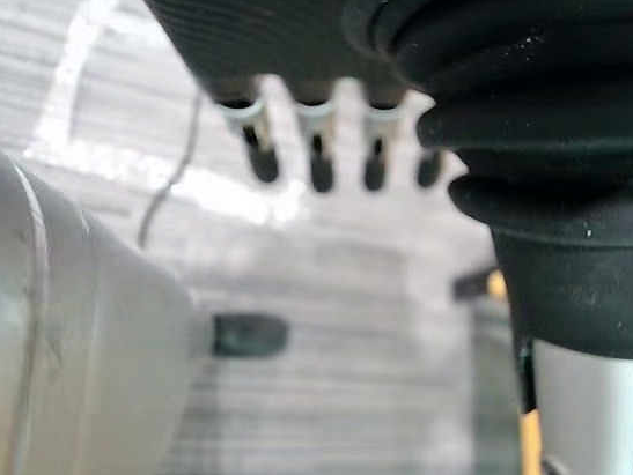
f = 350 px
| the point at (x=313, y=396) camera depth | 510mm |
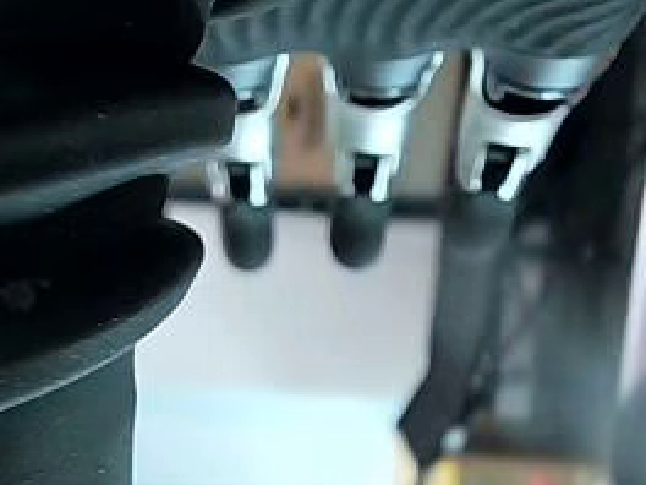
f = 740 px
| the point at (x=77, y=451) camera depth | 73mm |
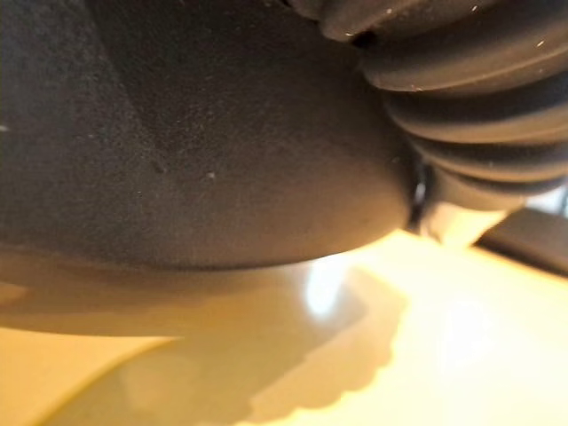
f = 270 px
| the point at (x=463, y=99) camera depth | 63mm |
